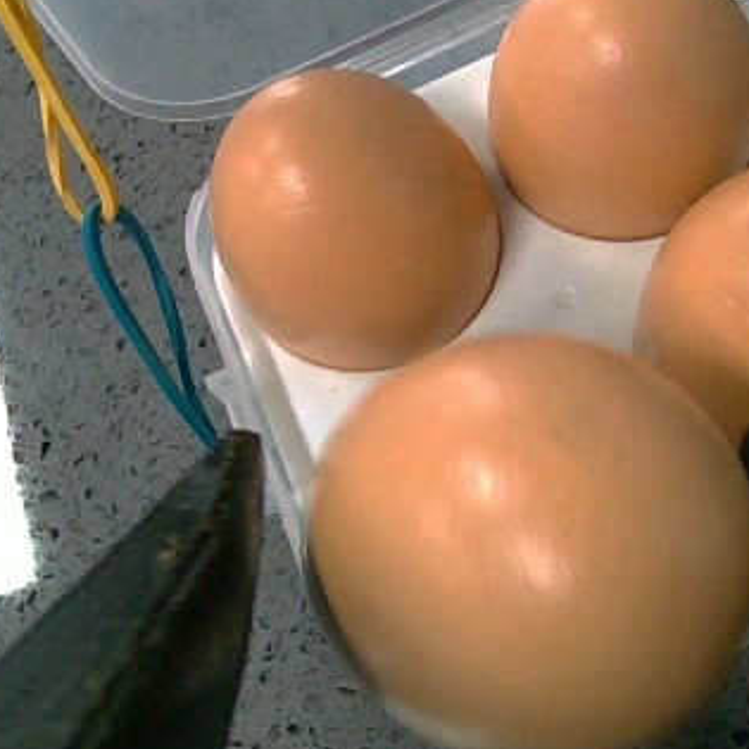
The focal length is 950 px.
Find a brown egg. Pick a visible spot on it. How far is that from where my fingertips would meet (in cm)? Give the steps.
Where the fingertips would meet: pixel (481, 457), depth ~ 10.0 cm
Brown egg: pixel (538, 543), depth ~ 7.6 cm
Ahead = object depth - fingertip depth = 7.6 - 10.0 = -2.4 cm
Right of the fingertips ~ 0.3 cm
Down from the fingertips ~ 0.2 cm
Distance = sqrt(ahead**2 + right**2 + down**2) = sqrt((-2.4)**2 + 0.3**2 + 0.2**2) = 2.4 cm
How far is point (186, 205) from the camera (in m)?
0.202
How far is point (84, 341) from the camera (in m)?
0.188
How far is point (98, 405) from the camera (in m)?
0.180
